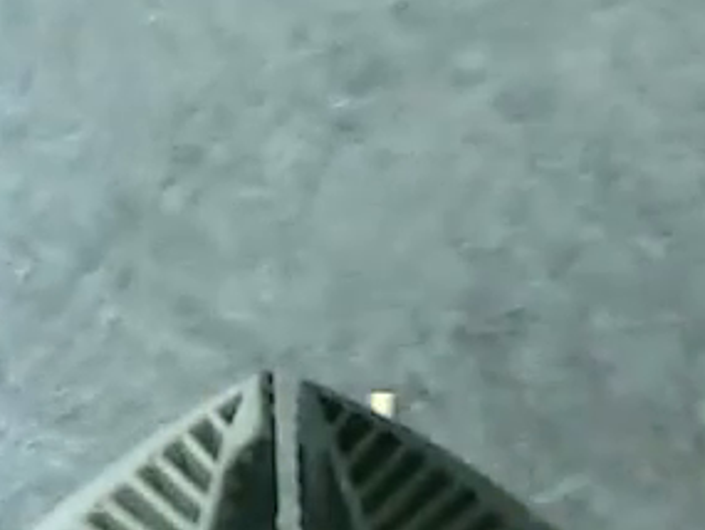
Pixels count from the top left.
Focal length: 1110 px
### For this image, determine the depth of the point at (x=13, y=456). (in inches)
8.8

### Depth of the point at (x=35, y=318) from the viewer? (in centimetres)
22.6

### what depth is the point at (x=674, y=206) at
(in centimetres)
26.2

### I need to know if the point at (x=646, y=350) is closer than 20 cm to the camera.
No.

